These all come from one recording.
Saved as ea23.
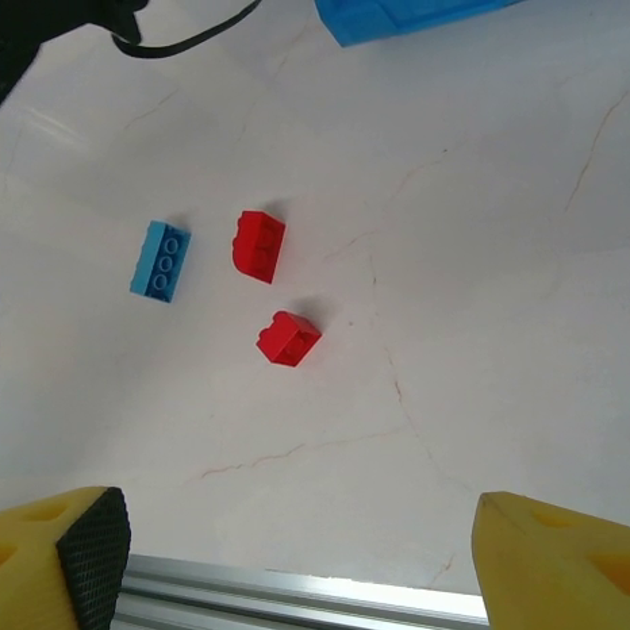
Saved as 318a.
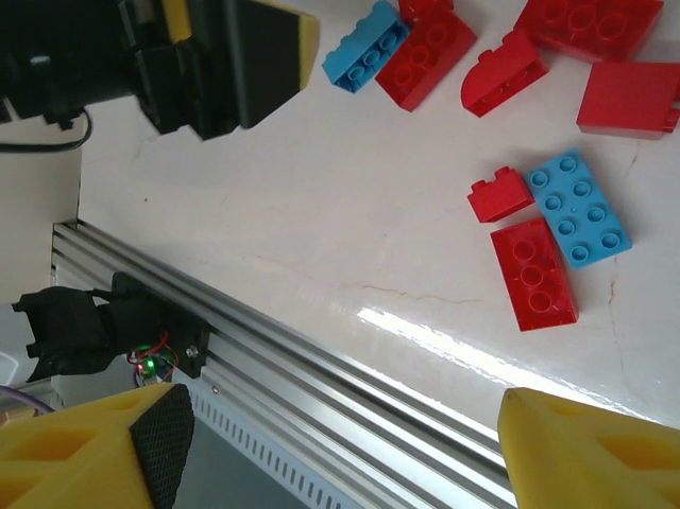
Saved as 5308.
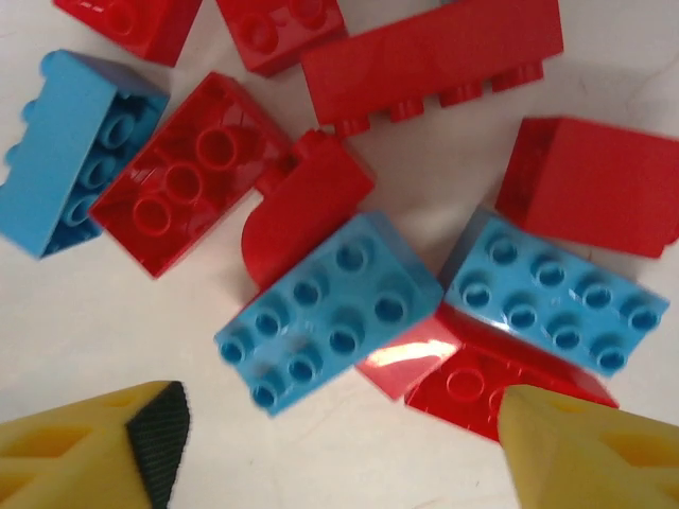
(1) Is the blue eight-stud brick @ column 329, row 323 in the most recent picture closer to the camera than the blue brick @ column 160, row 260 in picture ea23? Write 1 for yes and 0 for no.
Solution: 1
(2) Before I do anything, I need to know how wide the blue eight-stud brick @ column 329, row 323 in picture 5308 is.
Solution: About 3 centimetres.
